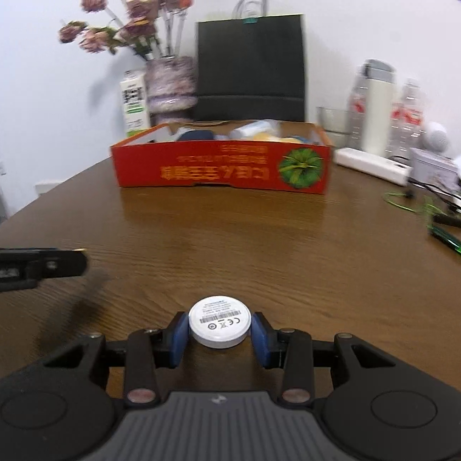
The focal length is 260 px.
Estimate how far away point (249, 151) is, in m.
0.331
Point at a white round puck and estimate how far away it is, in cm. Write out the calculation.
Pixel: (220, 321)
Endpoints: (219, 295), (221, 348)
Size in pixels = √((221 - 219)² + (348 - 295)²) = 53 px
Physical size ≈ 3.3 cm
Distance = focal length × physical size / size in pixels = 260 × 3.3 / 53 = 16.2 cm
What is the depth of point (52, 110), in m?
0.809
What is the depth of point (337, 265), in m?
0.224
